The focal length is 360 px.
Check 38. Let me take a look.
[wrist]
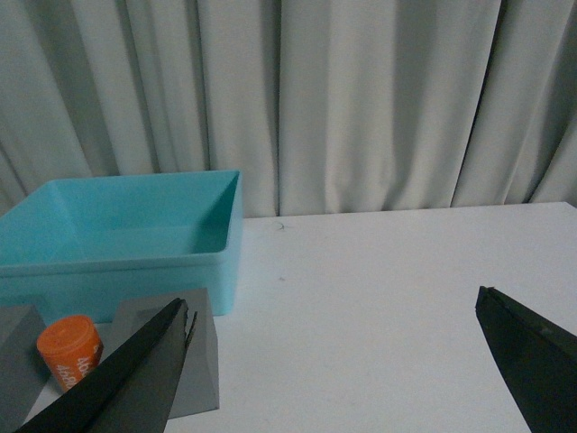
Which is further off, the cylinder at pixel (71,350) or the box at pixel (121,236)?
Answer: box
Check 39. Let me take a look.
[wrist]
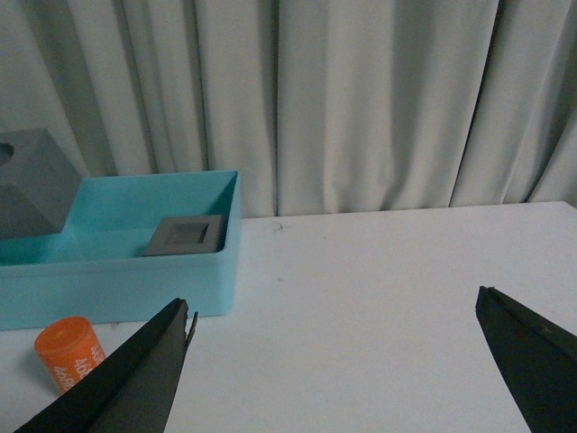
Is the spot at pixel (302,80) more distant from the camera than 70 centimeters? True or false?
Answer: false
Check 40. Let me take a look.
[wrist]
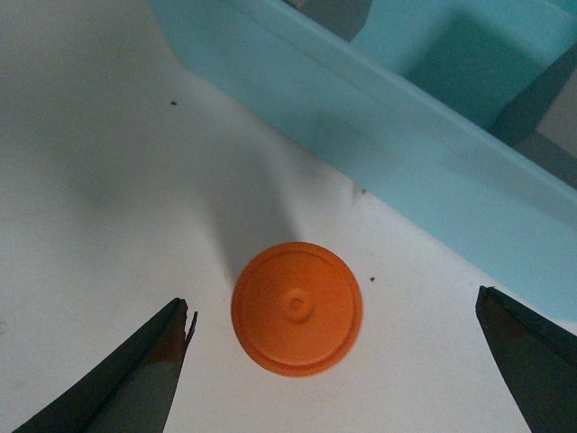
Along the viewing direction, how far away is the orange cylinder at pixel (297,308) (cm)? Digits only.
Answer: 12.4
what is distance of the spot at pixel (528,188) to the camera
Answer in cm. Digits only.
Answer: 12.6
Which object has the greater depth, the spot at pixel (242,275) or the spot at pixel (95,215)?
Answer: spot at pixel (95,215)
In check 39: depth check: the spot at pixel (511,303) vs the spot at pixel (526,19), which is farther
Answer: spot at pixel (526,19)
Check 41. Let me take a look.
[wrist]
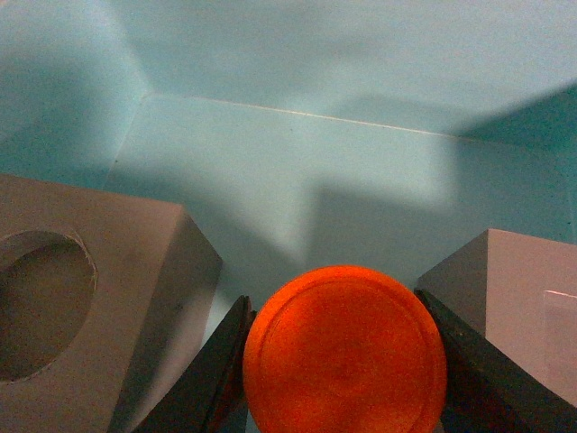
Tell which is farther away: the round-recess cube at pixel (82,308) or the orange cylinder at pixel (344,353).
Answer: round-recess cube
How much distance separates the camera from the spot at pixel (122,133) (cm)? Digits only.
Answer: 25.3
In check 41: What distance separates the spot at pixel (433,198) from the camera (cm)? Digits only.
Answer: 23.3
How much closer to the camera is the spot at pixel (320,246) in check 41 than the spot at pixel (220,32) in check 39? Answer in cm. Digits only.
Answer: 26.3
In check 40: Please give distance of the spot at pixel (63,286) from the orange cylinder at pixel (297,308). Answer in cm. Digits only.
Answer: 14.5
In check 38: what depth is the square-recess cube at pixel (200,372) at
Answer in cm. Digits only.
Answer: 31.6
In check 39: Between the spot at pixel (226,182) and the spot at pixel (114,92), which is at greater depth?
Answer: spot at pixel (226,182)
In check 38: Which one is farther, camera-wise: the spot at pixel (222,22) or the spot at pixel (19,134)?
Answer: spot at pixel (19,134)
